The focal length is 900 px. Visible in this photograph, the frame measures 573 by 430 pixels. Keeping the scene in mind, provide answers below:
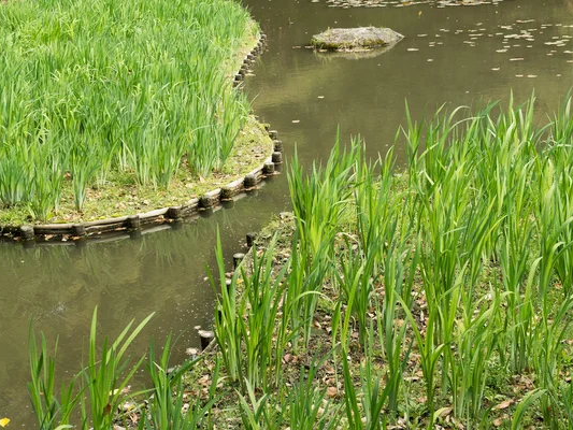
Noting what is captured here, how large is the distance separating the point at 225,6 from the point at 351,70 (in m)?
2.58

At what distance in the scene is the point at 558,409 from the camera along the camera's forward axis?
137 inches

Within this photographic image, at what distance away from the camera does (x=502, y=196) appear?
16.0 ft

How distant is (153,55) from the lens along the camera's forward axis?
9644 mm

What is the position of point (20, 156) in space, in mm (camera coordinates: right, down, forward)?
(-2014, -444, 6779)

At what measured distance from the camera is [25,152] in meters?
6.65

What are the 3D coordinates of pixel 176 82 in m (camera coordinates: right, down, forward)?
(-1.02, -1.24, 8.36)

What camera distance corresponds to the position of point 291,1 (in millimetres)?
20033

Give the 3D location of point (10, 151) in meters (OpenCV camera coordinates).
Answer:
(-2.10, -0.49, 6.78)

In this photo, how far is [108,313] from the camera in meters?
5.50

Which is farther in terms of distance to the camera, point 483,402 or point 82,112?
point 82,112

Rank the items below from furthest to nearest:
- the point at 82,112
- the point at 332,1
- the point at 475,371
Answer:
the point at 332,1 > the point at 82,112 > the point at 475,371

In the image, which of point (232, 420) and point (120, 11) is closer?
point (232, 420)

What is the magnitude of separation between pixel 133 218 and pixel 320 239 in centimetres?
226

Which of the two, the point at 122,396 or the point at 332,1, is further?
the point at 332,1

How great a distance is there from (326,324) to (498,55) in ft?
29.0

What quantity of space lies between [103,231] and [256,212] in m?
1.22

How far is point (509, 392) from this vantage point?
399 centimetres

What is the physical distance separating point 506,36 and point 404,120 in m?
5.44

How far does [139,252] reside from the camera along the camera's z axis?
6.51 meters

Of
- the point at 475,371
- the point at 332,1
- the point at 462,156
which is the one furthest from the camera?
the point at 332,1

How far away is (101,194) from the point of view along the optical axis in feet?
23.7

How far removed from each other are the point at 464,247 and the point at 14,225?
3.69 metres
